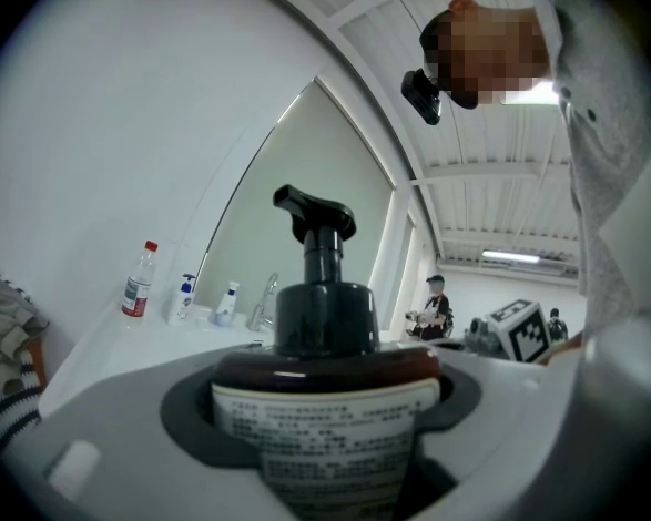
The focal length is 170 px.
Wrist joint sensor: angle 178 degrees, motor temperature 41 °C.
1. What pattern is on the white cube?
It has a black-and-white blocky marker pattern.
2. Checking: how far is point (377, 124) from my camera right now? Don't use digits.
one thousand three hundred thirty-three millimetres
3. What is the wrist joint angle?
The wrist joint angle is 178 degrees.
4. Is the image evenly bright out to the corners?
No, the corners fade to black.
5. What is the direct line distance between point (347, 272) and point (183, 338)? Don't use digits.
one thousand two hundred fifty-five millimetres
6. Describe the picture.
A fisheye view shows a dark pump bottle held in a grey gripper, with a white counter, a mirror, more bottles and a tap behind it, and people in a white room.
